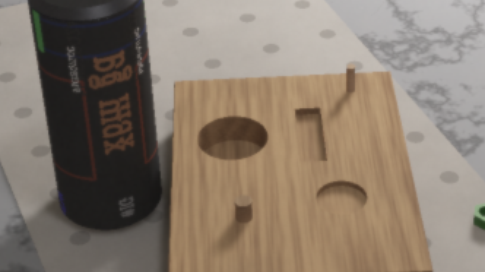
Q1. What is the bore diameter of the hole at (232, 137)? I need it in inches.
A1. 1.4

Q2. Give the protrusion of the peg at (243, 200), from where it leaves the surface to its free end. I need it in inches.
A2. 0.4

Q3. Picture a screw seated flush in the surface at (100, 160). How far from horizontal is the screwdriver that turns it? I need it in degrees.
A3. 0

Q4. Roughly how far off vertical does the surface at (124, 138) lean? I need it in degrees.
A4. 0

